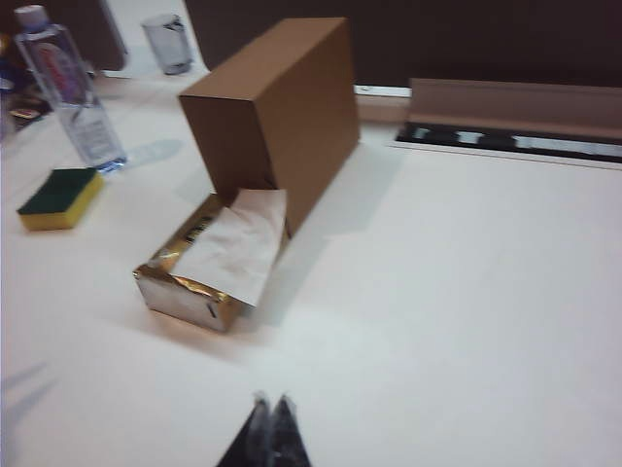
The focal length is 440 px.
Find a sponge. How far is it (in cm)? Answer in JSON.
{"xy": [56, 206], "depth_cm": 58.5}
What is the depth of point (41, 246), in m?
0.569
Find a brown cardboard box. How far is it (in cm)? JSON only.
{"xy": [273, 119], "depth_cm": 44.2}
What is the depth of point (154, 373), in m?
0.405
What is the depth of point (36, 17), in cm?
55.0
